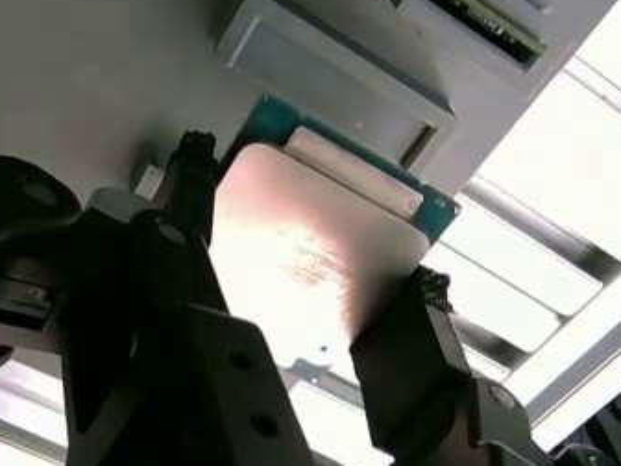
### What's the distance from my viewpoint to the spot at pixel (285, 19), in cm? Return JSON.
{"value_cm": 16.4}

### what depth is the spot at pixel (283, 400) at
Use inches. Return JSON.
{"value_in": 3.3}

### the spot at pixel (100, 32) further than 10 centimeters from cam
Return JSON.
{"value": true}

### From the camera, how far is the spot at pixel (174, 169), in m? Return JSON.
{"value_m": 0.135}

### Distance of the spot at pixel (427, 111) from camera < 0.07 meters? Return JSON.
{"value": false}

